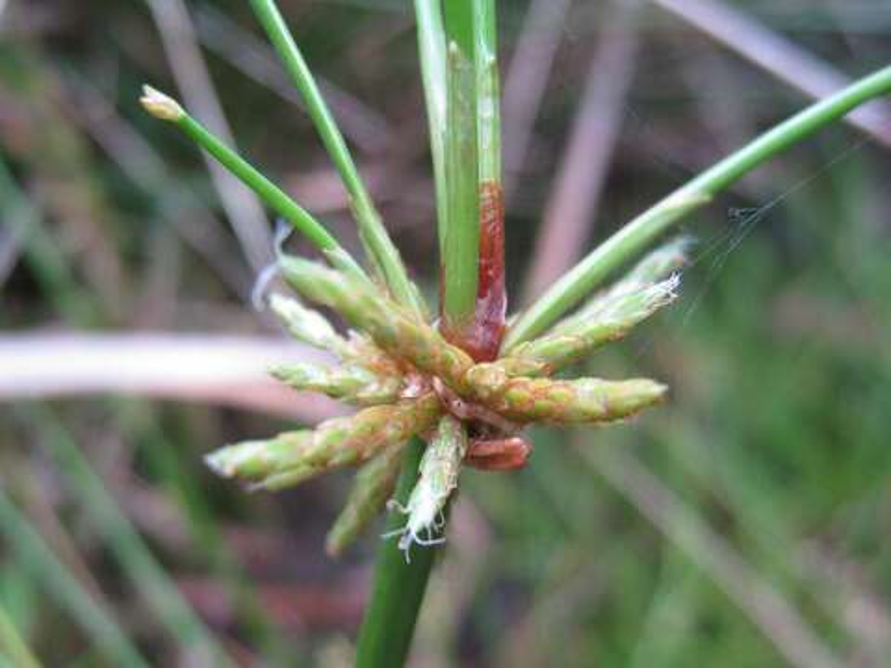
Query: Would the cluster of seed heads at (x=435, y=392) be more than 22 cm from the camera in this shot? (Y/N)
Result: N
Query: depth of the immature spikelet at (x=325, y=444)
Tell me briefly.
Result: Approximately 8.4 cm.
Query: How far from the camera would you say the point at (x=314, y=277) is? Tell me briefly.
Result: 8.2 cm, roughly.
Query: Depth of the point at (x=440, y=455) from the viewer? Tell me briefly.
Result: Roughly 8.7 cm from the viewpoint.
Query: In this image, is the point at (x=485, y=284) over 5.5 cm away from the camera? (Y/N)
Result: Y
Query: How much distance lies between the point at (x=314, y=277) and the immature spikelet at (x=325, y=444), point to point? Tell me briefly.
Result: I'd say 0.9 cm.
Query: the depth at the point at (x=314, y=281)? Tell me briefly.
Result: Roughly 8.2 cm from the viewpoint.
